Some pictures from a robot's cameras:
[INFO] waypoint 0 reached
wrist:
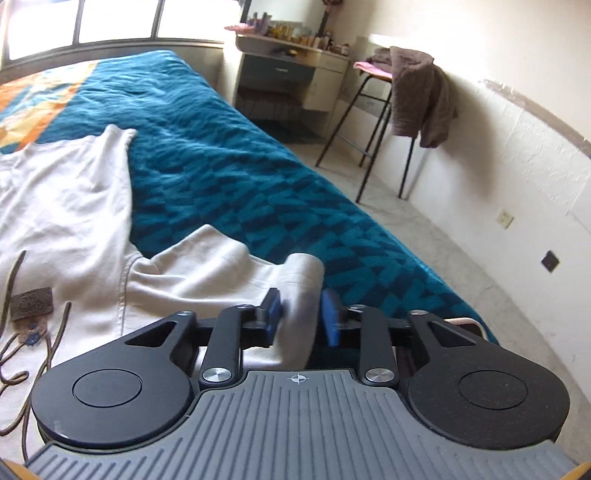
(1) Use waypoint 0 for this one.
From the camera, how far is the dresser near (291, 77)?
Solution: 175 centimeters.
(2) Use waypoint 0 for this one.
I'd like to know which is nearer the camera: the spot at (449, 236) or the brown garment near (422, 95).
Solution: The brown garment near (422, 95).
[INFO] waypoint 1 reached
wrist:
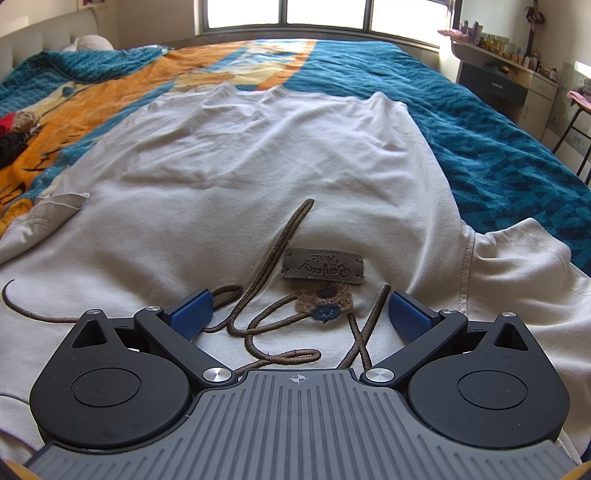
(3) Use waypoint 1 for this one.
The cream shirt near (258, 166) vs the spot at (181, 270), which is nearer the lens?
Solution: The spot at (181, 270).
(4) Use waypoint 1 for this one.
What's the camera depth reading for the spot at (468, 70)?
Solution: 128 centimeters.
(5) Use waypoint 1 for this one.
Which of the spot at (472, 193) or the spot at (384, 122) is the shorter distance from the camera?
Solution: The spot at (472, 193).
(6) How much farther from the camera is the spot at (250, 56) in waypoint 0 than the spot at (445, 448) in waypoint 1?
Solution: 148 centimeters.
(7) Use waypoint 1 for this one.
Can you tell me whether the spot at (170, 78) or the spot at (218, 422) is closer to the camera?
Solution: The spot at (218, 422).
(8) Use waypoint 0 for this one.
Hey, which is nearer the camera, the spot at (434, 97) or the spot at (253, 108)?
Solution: The spot at (434, 97).
